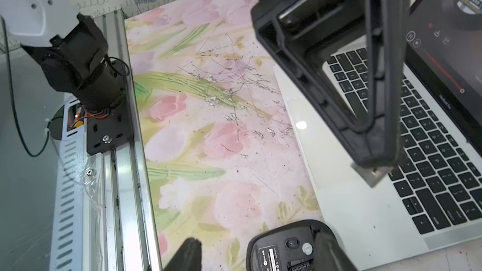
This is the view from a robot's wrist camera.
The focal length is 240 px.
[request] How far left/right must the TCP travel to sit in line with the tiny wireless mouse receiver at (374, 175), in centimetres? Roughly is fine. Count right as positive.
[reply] 5
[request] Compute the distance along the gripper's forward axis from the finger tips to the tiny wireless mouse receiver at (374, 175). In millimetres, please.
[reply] 19
